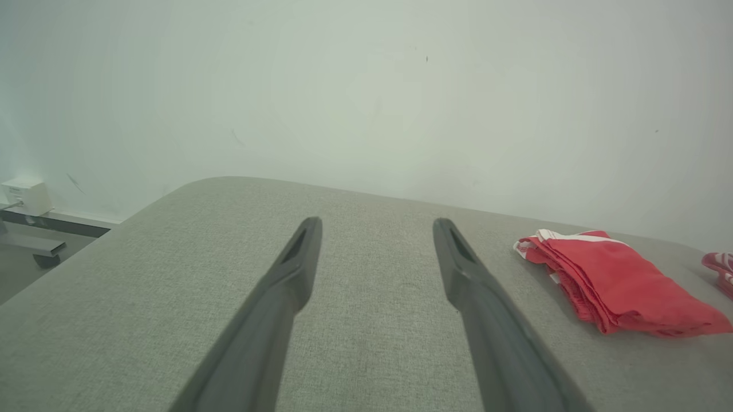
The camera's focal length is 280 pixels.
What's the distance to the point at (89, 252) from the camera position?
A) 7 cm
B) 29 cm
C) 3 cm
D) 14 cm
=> B
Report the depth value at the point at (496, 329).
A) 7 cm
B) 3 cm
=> A
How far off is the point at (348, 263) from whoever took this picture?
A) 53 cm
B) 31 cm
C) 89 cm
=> B
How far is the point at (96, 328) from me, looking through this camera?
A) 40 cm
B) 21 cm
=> B
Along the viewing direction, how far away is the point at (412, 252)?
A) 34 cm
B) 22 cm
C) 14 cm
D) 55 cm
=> A
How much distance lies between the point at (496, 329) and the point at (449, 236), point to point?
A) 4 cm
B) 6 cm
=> A
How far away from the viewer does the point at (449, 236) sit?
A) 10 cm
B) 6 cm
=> A
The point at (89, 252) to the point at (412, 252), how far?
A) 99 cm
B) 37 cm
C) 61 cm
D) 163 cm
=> B
